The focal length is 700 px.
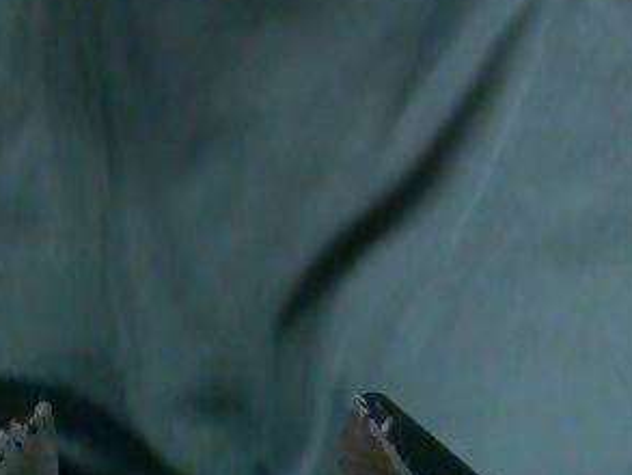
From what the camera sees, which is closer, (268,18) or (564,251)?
(268,18)

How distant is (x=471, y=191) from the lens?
0.22 metres

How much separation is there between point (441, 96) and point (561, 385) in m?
0.10

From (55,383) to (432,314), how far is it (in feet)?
0.39

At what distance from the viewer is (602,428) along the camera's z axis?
0.26 m

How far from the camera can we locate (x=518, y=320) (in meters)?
0.24

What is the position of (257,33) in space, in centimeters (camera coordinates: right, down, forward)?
(-1.7, -5.8, 19.8)

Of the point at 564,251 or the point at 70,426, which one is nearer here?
the point at 70,426

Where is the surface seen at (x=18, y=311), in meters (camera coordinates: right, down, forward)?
(-0.088, 0.022, 0.198)

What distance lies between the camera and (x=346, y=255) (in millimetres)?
219

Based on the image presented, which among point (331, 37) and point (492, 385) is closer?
point (331, 37)

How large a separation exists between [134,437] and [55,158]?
89 mm

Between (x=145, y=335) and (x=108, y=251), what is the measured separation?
28 millimetres

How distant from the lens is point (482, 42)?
0.21m

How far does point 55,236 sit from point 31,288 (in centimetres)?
1.7

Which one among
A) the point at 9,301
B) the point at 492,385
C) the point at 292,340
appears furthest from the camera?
the point at 492,385

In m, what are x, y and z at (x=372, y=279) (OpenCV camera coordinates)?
(0.016, 0.013, 0.223)

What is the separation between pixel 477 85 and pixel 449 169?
0.087 ft

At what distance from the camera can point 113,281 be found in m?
0.20

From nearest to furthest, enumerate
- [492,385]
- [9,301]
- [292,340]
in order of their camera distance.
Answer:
[9,301] → [292,340] → [492,385]

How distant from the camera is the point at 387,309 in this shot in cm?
22.7

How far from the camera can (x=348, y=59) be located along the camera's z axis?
0.675ft

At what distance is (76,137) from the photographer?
0.19 metres
